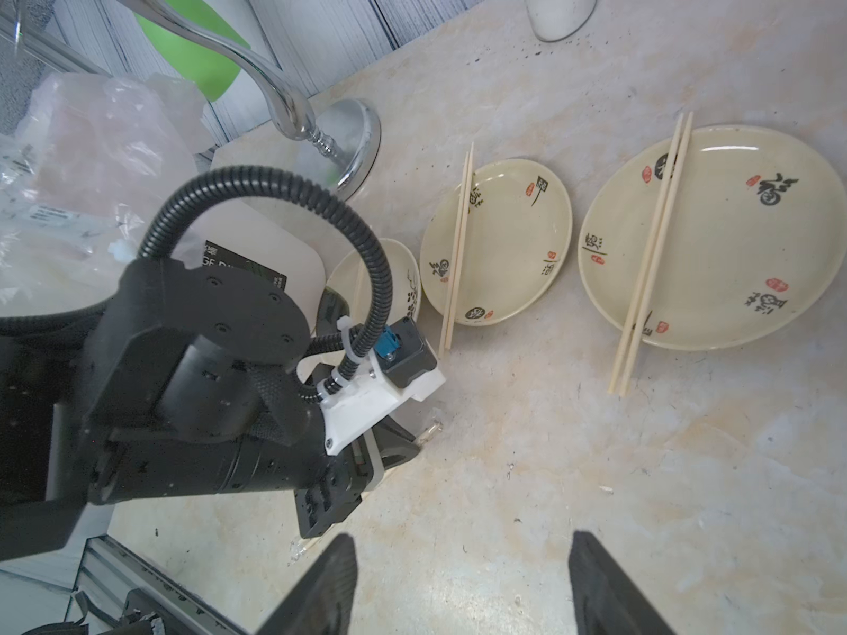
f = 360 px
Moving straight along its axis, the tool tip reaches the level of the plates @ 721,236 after 18cm.
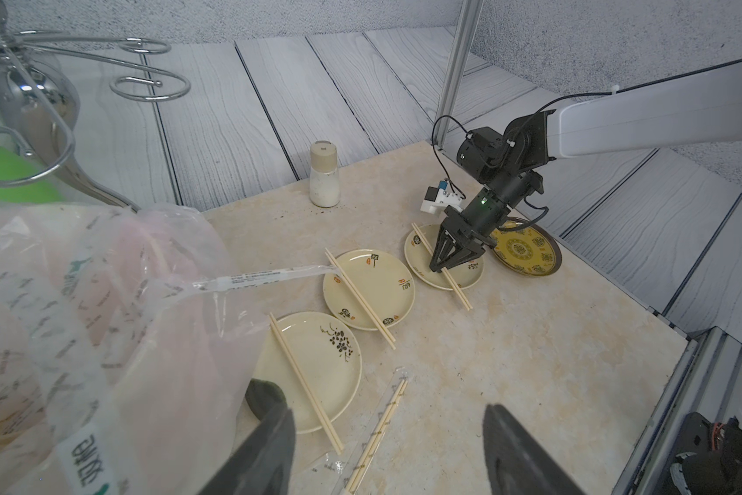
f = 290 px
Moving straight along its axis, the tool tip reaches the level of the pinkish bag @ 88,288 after 8cm.
